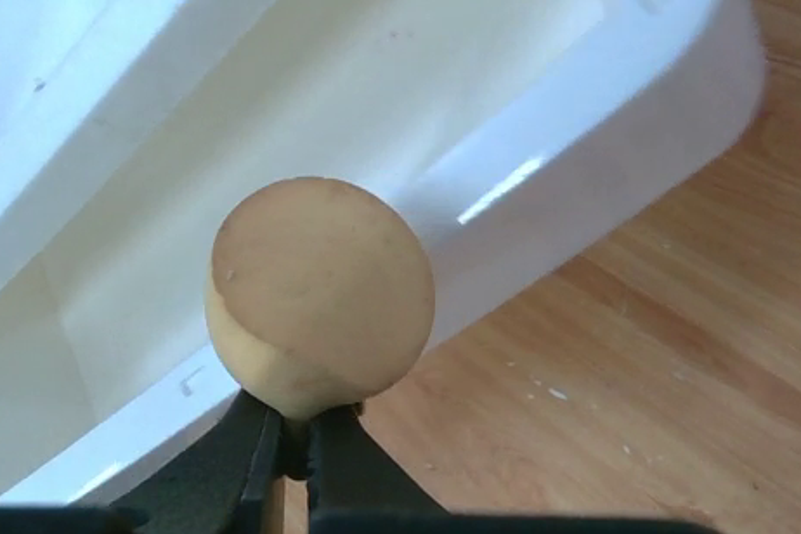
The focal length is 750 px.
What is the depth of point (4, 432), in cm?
25.8
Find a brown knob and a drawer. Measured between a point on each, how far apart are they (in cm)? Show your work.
Brown knob: at (319, 288), depth ≈ 11.6 cm
Drawer: at (411, 32), depth ≈ 21.9 cm
Difference in the image plane ≈ 7.8 cm
Depth difference = 21.9 - 11.6 = 10.3 cm
Straight-line distance = sqrt(difference in the image plane^2 + depth difference^2) = sqrt(7.8^2 + 10.3^2) = 12.9 cm
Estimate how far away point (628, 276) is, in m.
0.34
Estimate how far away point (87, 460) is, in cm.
19.3
